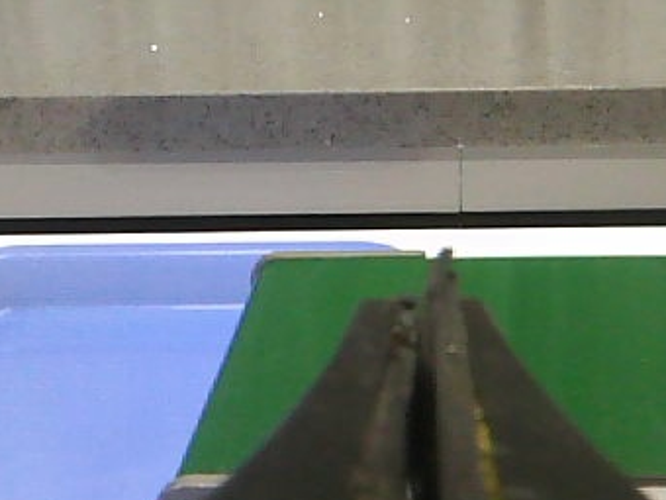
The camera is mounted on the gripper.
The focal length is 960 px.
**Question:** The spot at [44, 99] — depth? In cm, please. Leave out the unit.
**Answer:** 61.6

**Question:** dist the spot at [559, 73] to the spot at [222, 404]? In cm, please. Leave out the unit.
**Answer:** 35.1

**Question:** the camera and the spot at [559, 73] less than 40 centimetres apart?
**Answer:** nope

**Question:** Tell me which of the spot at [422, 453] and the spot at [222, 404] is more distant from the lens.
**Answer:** spot at [222, 404]

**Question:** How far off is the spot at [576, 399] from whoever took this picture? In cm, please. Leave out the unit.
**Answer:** 34.7

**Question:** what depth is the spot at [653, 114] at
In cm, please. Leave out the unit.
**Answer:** 58.1

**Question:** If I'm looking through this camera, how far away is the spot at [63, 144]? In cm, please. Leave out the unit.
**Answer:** 63.2

